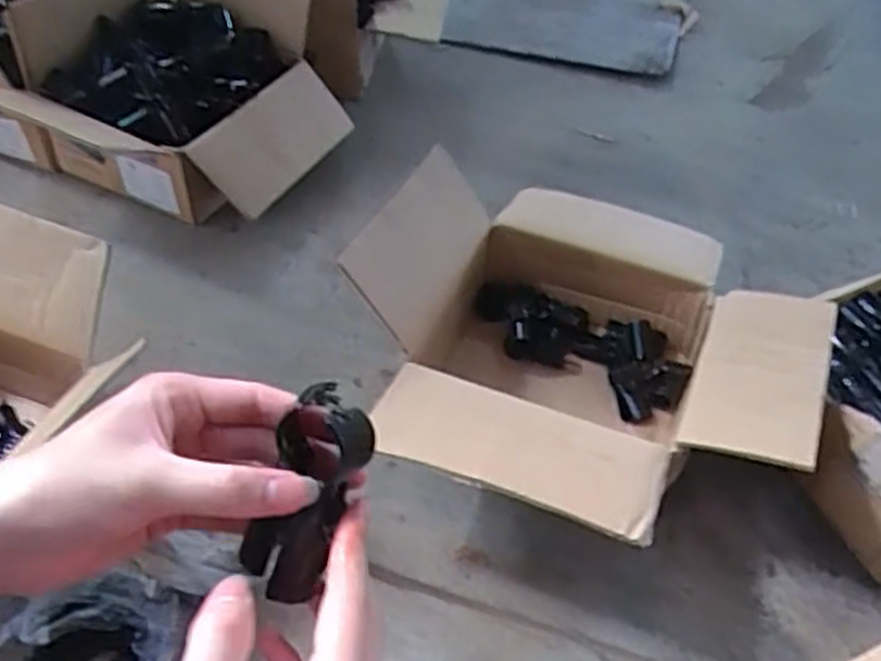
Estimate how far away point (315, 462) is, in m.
0.328
